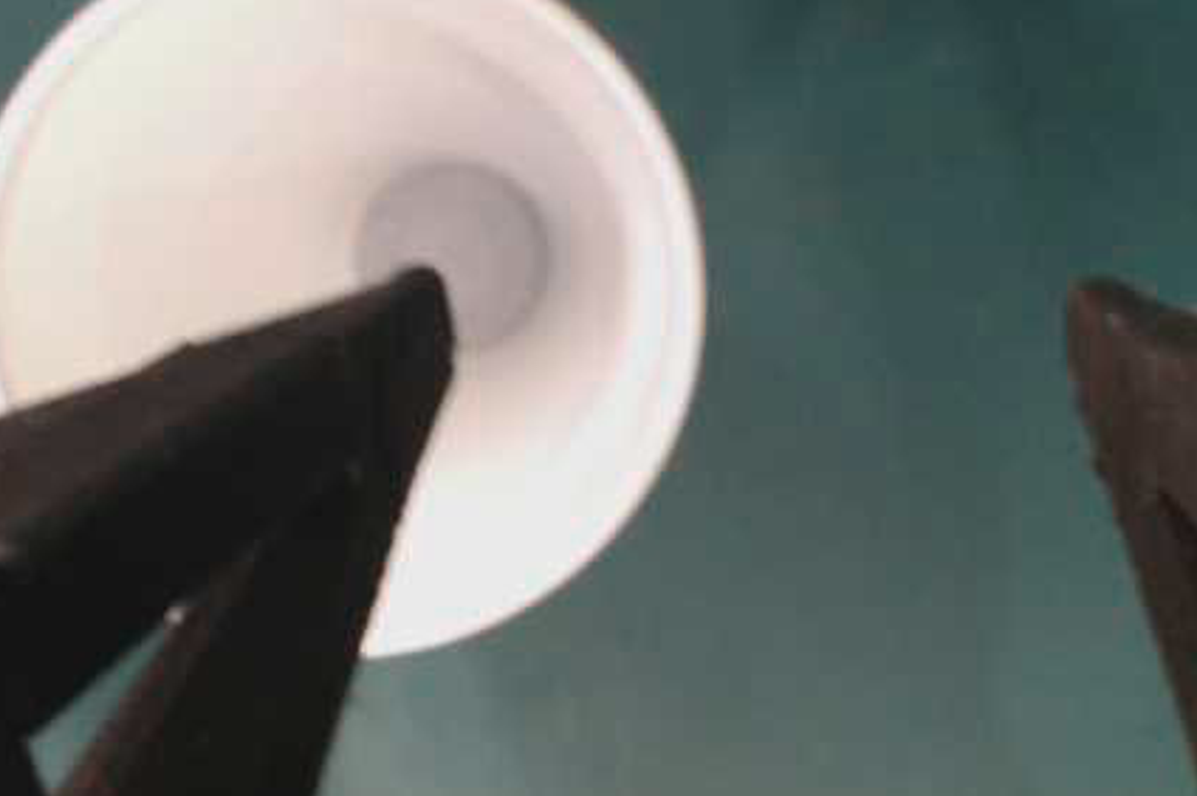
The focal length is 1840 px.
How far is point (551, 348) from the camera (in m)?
0.27
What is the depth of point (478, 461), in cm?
25.9
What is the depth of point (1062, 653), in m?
0.28
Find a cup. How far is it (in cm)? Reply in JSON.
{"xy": [317, 249], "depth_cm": 26.8}
